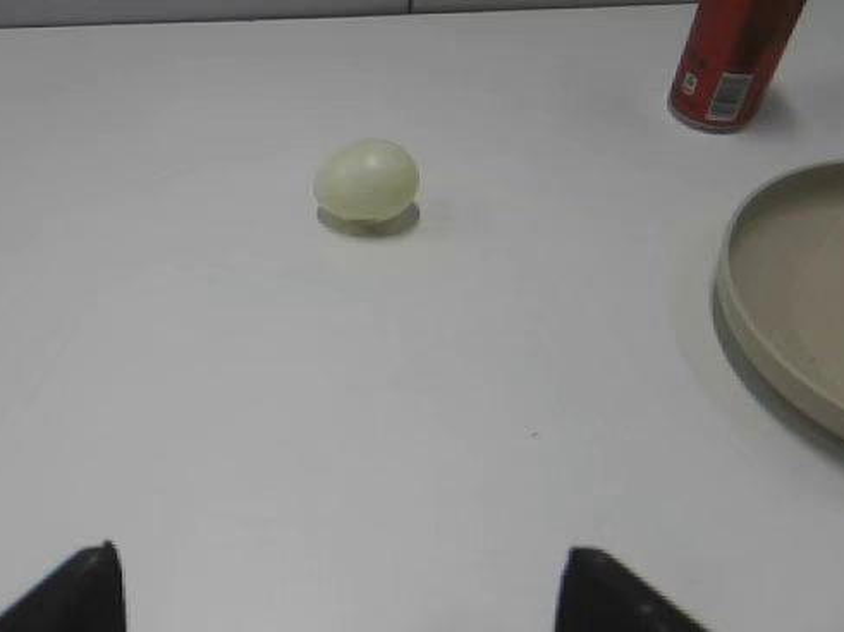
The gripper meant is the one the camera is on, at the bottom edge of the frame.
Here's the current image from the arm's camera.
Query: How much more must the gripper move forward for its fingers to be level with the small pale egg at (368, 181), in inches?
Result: The fingertips would draw even with the small pale egg at (368, 181) after a forward move of 14.3 in.
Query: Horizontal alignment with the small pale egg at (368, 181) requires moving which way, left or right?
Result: Measured against the claw, the small pale egg at (368, 181) lies right.
